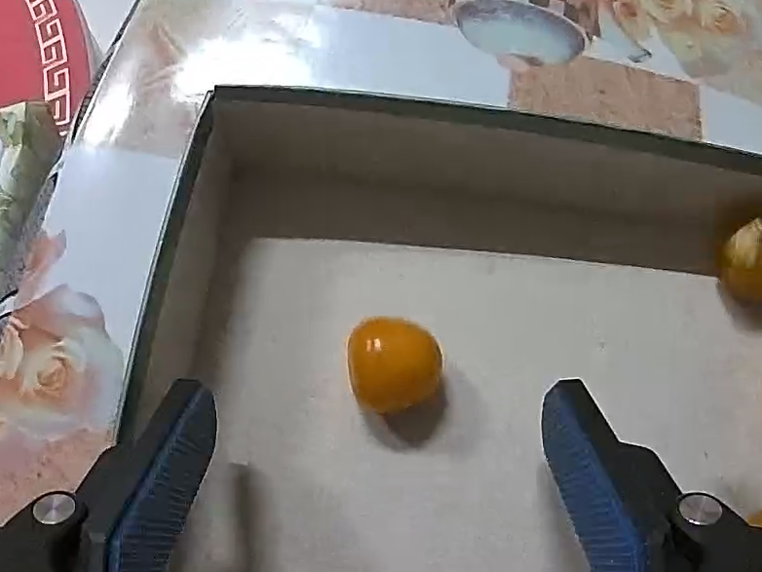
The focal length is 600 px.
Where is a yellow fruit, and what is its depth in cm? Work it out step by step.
Position in the image: (391, 356)
Edges: (394, 318), (394, 412)
Size in pixels = 412 − 318 = 94 px
Actual size ≈ 2.2 cm
Distance from the camera = focal length × actual size / size in pixels = 600 × 2.2 / 94 = 14.0 cm
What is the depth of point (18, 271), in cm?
16.2
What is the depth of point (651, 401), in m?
0.141
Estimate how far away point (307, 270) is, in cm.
15.5
